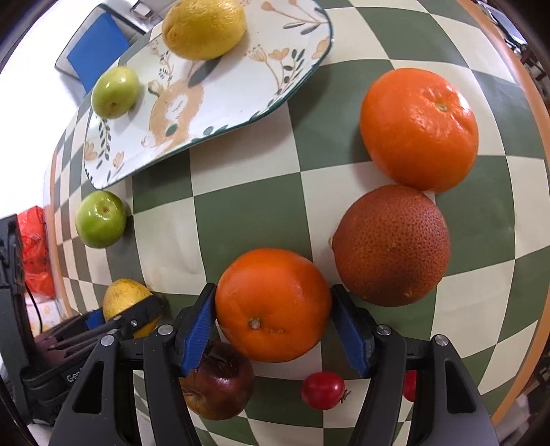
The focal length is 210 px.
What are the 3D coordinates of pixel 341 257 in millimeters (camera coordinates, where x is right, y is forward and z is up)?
(27, 83, -10)

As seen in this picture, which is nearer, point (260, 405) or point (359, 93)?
point (359, 93)

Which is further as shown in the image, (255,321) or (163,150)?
(163,150)

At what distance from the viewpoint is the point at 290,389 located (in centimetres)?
14.1

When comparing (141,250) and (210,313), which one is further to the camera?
(141,250)

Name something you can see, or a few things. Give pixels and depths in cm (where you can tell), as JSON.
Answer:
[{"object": "dark reddish citrus", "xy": [392, 245], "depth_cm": 6.7}, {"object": "bruised apple", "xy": [220, 384], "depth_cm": 10.3}, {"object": "small red fruit", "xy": [323, 390], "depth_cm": 11.0}, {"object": "smaller green fruit", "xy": [115, 92]}]

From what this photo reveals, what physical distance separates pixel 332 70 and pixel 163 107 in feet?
0.47

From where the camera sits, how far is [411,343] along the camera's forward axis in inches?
2.50

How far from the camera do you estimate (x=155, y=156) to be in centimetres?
12.7

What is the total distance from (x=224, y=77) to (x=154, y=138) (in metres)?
0.08

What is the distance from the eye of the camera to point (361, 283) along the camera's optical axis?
7.6 centimetres

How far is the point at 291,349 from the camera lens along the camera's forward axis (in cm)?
8.5

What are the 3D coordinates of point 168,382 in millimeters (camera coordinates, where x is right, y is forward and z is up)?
(-30, 44, -43)

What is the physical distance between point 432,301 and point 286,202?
0.382 feet

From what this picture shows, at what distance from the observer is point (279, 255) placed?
0.10 m

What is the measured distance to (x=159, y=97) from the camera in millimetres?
145

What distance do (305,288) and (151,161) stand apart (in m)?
0.13

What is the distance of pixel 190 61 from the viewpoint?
13.2cm
